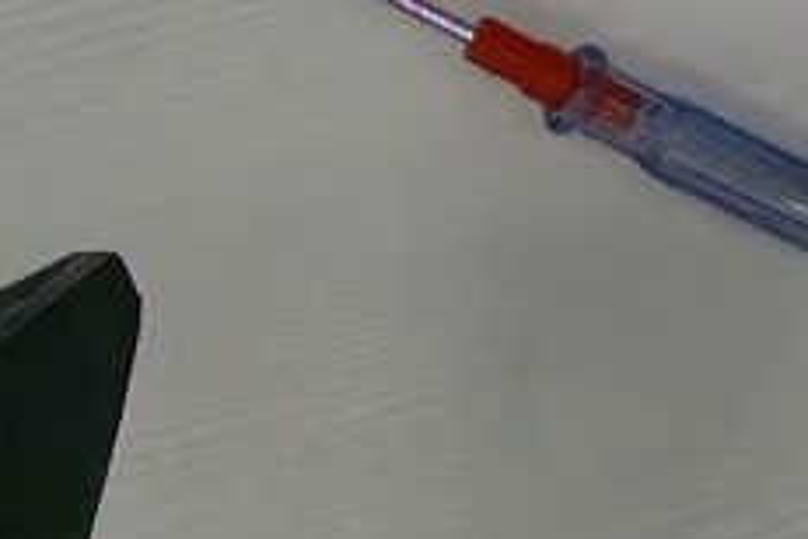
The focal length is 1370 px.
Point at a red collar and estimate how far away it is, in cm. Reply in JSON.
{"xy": [526, 68], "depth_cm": 28.0}
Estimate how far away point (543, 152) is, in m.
0.298
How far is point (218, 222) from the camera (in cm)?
28.7
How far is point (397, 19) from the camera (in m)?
0.286
